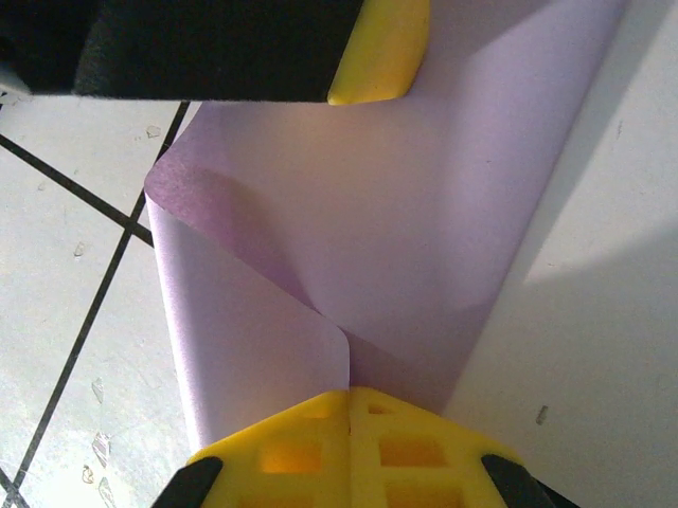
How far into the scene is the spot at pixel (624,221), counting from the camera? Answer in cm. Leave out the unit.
7.9
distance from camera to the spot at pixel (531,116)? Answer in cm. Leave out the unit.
8.8
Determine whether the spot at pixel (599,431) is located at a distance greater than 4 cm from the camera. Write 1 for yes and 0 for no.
1
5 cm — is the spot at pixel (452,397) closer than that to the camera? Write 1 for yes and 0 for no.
0
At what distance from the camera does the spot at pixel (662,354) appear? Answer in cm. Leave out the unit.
7.5
